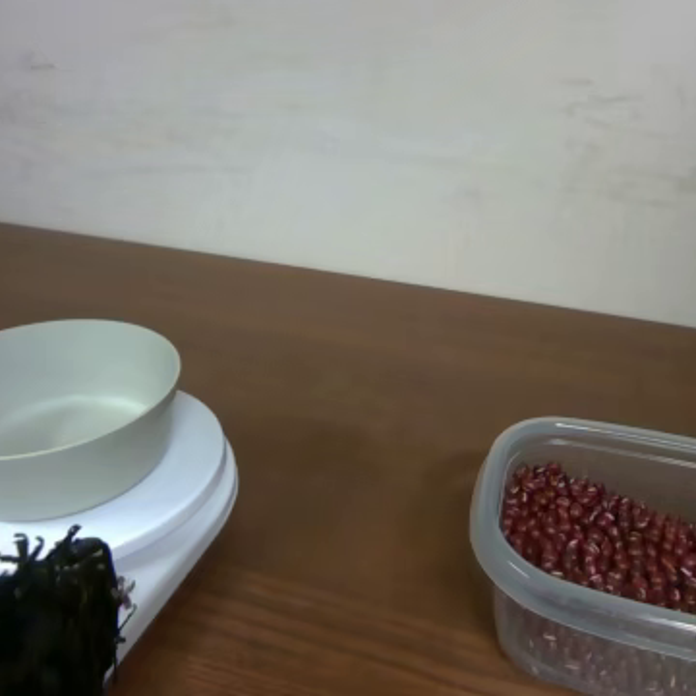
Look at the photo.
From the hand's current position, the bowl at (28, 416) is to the left.
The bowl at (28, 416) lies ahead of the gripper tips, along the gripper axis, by 21 cm.
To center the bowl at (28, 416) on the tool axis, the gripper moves 22 cm left and 10 cm down.
